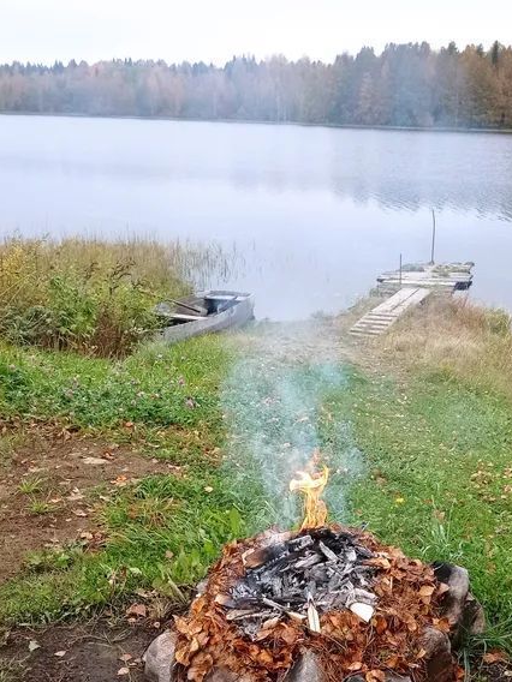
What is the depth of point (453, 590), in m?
3.863
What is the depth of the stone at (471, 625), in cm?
392.4
